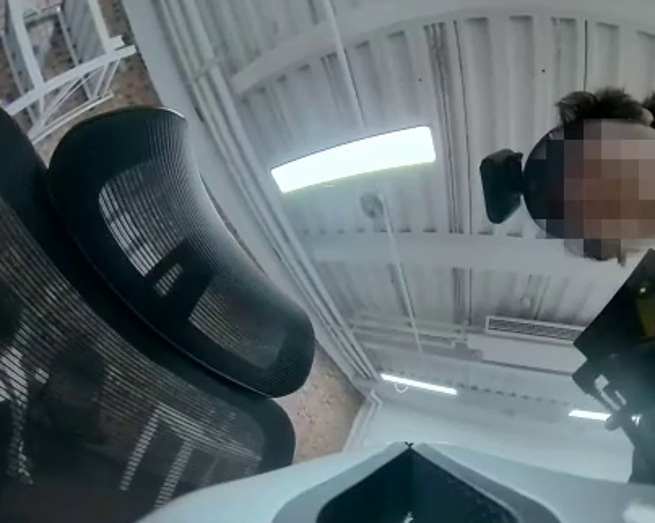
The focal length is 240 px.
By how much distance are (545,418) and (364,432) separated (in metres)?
3.003

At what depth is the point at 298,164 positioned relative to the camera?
64.96 inches

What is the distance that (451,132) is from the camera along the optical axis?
4.899 ft

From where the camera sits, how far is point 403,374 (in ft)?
12.392

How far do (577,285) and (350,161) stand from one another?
2.083 m

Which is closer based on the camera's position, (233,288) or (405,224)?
(233,288)

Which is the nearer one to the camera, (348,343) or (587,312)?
(587,312)

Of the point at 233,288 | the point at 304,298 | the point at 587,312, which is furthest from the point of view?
the point at 304,298

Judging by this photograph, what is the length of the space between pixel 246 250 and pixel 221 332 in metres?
2.435

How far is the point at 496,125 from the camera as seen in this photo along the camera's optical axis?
1291 millimetres

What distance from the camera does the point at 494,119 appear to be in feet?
4.184

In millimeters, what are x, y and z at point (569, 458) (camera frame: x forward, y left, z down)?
(1528, -3141, 2602)

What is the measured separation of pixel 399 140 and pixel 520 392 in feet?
12.275

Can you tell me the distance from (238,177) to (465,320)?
2723 millimetres

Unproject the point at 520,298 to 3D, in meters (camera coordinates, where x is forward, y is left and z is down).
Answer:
(1.822, -1.793, 0.276)

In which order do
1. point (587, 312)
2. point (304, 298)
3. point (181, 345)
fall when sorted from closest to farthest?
point (181, 345), point (587, 312), point (304, 298)

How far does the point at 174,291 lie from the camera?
0.784ft

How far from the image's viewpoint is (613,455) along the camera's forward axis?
44.29 inches

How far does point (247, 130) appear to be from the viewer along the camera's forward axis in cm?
240.8

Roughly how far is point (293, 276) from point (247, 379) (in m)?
2.596

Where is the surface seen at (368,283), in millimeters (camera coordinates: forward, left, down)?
(2893, -471, 253)

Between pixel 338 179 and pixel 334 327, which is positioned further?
pixel 334 327

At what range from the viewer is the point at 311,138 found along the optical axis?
6.963 feet
